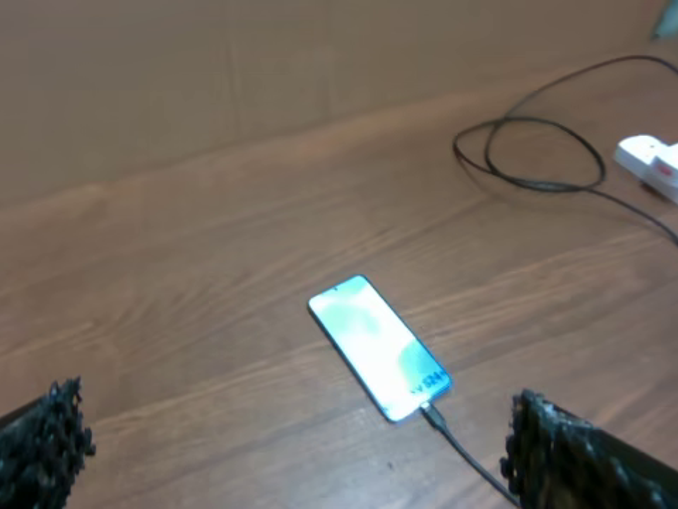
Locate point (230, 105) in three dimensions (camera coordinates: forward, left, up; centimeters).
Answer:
(66.9, 16.1, 22.1)

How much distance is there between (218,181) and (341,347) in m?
0.32

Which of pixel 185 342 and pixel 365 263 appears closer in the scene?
pixel 185 342

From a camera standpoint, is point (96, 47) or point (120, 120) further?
point (120, 120)

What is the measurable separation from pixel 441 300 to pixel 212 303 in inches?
10.13

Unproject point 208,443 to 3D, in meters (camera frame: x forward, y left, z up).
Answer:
(0.410, 0.120, -0.173)

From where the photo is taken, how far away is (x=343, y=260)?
55.8 cm

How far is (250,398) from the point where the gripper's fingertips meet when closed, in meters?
0.37

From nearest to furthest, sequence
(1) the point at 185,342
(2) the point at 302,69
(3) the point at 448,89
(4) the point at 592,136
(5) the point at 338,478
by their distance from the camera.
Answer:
(5) the point at 338,478
(1) the point at 185,342
(2) the point at 302,69
(4) the point at 592,136
(3) the point at 448,89

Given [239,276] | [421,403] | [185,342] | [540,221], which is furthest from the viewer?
[540,221]

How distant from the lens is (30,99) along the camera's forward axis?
0.55 meters

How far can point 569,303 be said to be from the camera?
52.4 cm

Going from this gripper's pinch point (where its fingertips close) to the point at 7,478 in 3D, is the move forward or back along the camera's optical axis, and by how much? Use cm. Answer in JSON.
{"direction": "back", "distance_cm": 2.5}

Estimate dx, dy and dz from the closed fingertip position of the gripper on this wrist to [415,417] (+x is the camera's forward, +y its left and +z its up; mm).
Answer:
(338, -80, -118)

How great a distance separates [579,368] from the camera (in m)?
0.47

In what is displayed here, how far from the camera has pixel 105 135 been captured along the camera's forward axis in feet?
2.03

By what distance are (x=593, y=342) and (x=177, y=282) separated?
18.05 inches

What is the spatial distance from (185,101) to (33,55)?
19.1 centimetres

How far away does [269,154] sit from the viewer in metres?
0.70

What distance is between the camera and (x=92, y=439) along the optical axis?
1.332ft

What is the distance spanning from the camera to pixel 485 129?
0.74m

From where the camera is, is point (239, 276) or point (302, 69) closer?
point (239, 276)

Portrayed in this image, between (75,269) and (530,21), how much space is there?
2.627 feet

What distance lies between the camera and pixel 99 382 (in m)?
0.45

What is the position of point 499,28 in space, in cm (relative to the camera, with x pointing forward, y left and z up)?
(77.4, -26.2, 37.0)

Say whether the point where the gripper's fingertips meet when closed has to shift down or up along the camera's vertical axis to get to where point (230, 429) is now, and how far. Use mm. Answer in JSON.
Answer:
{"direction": "down", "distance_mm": 129}

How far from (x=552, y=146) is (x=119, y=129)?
2.086ft
